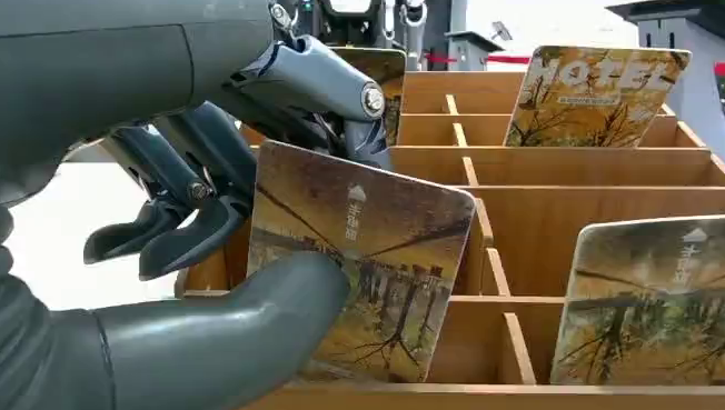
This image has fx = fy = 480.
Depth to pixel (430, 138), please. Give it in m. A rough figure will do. 0.22 metres
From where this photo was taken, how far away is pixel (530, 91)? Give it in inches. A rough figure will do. 7 inches
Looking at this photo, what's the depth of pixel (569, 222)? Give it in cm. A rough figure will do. 19 centimetres
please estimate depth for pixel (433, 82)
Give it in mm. 247 millimetres
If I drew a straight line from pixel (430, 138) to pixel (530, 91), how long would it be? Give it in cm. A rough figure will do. 5 centimetres
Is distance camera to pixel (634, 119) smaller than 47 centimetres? Yes
